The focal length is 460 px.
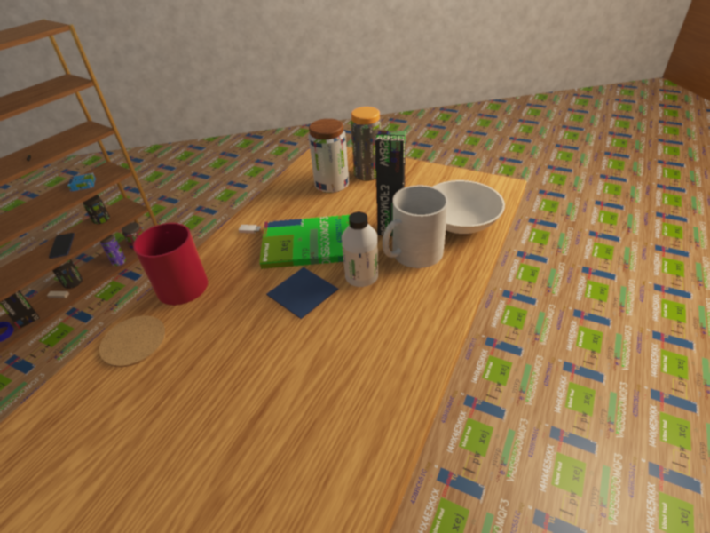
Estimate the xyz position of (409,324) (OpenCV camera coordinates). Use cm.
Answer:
(8.4, 8.9, 70.2)

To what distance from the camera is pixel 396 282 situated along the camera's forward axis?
0.771 metres

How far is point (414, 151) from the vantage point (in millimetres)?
2779

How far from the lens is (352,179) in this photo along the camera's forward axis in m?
1.022

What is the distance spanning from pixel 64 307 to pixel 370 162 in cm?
162.0

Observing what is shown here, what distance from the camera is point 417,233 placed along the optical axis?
29.31 inches

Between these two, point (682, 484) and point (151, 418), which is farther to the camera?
point (682, 484)

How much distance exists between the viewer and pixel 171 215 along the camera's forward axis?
2410 mm

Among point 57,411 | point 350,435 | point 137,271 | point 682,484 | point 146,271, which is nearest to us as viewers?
point 350,435

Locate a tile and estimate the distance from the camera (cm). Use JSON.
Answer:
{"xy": [302, 292], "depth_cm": 76.1}

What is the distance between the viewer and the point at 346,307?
735mm

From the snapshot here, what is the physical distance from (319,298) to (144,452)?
32.5 centimetres

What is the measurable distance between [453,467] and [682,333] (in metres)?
1.013

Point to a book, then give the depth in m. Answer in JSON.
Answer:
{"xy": [303, 242], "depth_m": 0.841}

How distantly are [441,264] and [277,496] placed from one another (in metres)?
0.452

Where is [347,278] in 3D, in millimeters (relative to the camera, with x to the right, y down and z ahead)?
(-13, 20, 773)

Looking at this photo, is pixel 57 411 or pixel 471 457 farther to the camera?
pixel 471 457

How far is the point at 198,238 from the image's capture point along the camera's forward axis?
2248 millimetres

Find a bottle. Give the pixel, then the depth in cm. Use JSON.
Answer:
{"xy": [359, 250], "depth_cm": 71.6}

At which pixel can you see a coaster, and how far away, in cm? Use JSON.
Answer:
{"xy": [132, 341], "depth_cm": 70.1}

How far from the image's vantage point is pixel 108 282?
204.1 centimetres
